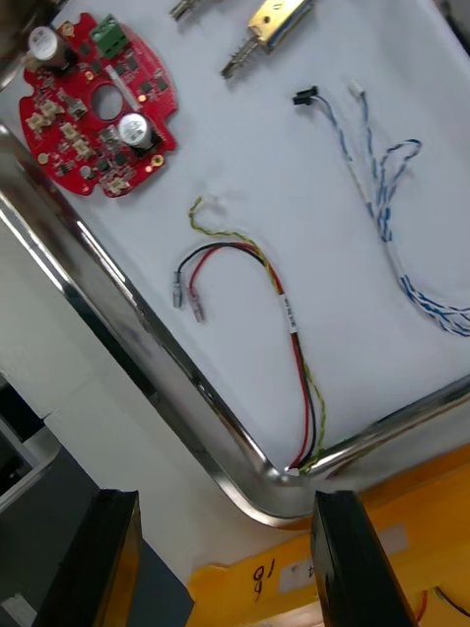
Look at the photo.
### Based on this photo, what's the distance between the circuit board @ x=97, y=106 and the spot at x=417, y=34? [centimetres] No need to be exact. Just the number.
17

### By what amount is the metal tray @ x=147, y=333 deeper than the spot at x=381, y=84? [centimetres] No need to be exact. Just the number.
6

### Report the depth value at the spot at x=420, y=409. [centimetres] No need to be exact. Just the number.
23

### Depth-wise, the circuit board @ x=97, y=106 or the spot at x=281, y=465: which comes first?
circuit board @ x=97, y=106

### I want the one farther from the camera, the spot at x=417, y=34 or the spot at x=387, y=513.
spot at x=387, y=513

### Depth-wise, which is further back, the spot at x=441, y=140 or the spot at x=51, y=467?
spot at x=51, y=467

